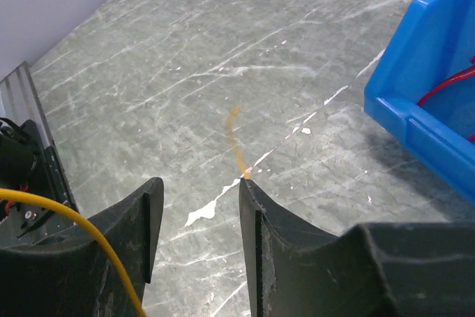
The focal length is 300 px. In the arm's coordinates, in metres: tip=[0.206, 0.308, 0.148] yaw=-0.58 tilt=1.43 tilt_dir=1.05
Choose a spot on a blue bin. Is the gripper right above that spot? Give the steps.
Blue bin: at (450, 27)
Spot straight below the gripper: (268, 249)
Gap right in the picture ≈ 0.157 m
Gap up in the picture ≈ 0.117 m
Picture right, in the arm's axes = (cos(yaw), sin(yaw)) = (cos(-0.58), sin(-0.58)) = (0.836, -0.548)
Picture up, in the arm's axes = (-sin(yaw), cos(yaw)) = (0.548, 0.836)
Move = gap right × picture right + gap up × picture up = 0.157 × (0.836, -0.548) + 0.117 × (0.548, 0.836) = (0.195, 0.012) m
Goal = tip + move = (0.206, 0.308) + (0.195, 0.012) = (0.401, 0.320) m
Length of the move = √(0.195² + 0.012²) = 0.195 m
Lined up (within 0.02 m)? 0.195 ≥ 0.02, so no
